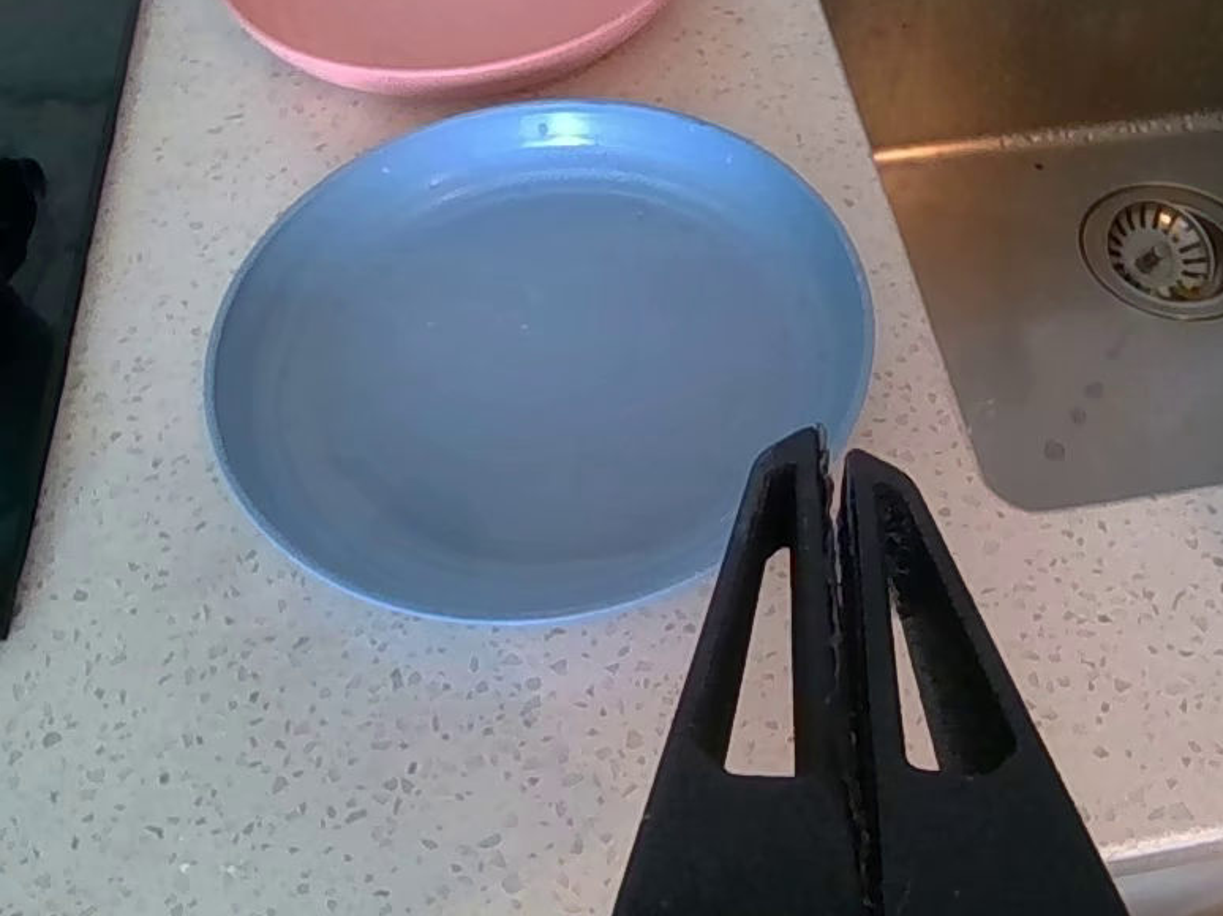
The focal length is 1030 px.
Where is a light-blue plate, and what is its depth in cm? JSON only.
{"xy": [549, 311], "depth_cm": 33.5}
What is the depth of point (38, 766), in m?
0.262
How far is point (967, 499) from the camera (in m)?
0.302
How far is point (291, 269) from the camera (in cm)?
32.5
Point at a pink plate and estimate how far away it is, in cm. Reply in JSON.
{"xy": [400, 11], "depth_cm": 41.3}
